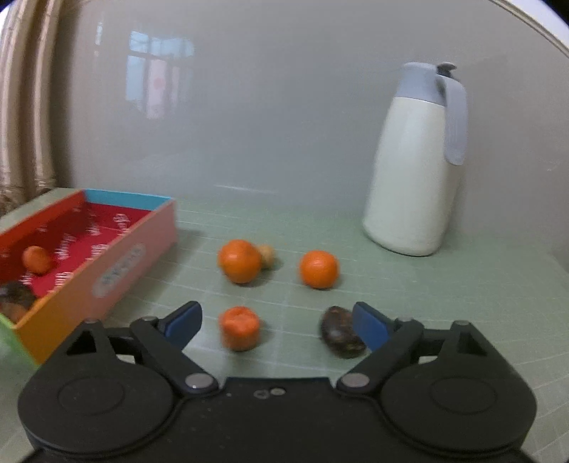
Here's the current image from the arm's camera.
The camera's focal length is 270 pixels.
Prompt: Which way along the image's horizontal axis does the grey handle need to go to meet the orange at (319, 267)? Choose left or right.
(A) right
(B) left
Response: B

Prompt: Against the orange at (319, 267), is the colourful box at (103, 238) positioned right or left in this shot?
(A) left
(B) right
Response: A

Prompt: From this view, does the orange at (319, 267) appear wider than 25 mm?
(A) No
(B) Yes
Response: B

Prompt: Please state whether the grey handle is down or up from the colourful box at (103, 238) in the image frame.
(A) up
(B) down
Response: A

